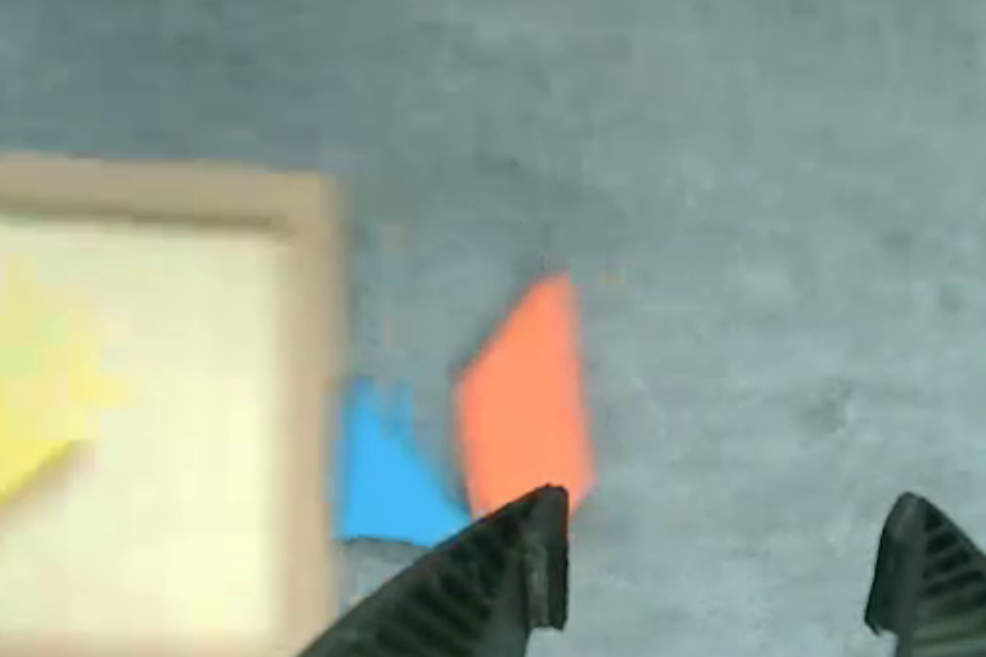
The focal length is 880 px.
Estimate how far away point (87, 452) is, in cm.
20.4
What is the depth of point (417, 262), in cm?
20.6
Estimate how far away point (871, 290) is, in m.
0.207
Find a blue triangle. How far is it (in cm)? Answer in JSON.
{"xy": [382, 470], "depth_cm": 20.0}
